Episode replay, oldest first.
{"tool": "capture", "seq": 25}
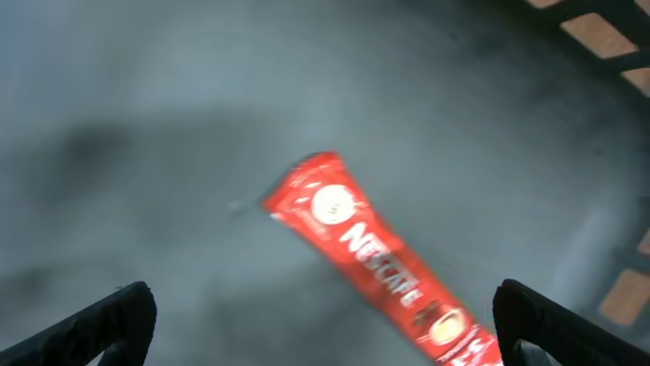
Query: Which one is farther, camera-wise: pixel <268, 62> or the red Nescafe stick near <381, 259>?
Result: red Nescafe stick near <381, 259>
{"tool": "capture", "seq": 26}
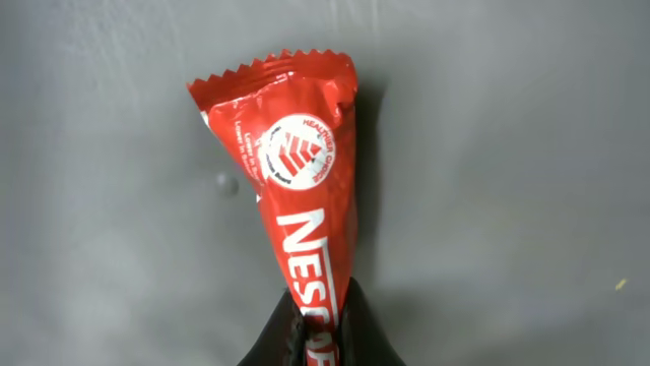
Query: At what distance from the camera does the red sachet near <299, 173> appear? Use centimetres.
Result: 6.6
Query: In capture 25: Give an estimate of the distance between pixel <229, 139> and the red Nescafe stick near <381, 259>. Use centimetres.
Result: 8.2
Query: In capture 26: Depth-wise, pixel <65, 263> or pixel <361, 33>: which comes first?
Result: pixel <361, 33>
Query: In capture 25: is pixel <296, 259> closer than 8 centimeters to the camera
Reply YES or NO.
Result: NO
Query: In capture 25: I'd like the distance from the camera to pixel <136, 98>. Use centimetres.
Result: 11.5
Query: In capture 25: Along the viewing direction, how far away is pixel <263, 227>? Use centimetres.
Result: 13.5
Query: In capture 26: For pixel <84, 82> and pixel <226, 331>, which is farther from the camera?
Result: pixel <226, 331>
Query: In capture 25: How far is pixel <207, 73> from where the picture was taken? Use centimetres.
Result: 11.8
